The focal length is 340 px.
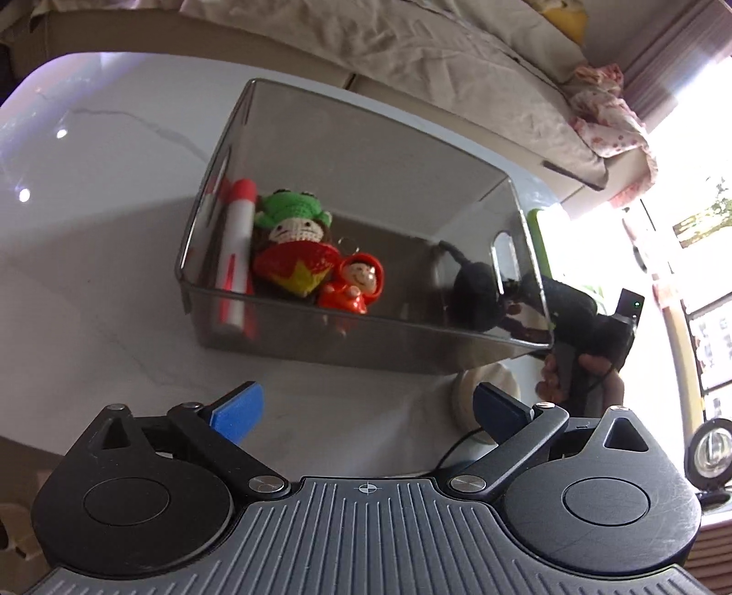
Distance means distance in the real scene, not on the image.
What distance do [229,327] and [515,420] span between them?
0.622ft

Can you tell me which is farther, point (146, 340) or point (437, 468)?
point (437, 468)

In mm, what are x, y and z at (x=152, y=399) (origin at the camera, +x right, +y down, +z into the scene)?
(-187, 85, 247)

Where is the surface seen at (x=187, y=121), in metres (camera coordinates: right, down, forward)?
(-0.241, -0.240, 0.367)

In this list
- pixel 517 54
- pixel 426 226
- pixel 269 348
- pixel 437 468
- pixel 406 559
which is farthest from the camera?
pixel 517 54

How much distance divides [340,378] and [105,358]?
0.23 meters

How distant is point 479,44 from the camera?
0.94 meters

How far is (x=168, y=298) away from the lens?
11.27 inches

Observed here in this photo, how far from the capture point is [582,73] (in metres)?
1.13

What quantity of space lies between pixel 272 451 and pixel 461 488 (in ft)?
0.84

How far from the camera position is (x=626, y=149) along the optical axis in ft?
3.23

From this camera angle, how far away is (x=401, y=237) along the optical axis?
0.45m

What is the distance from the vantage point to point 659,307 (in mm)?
2070

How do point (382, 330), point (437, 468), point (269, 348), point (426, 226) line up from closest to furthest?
point (382, 330) → point (269, 348) → point (437, 468) → point (426, 226)

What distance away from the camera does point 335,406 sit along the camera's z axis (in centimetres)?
31.9

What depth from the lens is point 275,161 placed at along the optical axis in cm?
33.6

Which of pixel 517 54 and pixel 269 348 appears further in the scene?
pixel 517 54

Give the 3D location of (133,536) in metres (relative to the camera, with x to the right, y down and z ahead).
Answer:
(-0.041, 0.041, 0.038)

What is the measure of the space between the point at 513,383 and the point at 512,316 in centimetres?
11.7

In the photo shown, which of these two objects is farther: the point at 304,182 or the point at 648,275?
the point at 648,275

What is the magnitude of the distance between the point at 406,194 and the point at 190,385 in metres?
0.31

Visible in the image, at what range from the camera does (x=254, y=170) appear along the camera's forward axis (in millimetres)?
341

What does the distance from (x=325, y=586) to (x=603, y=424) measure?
85 mm
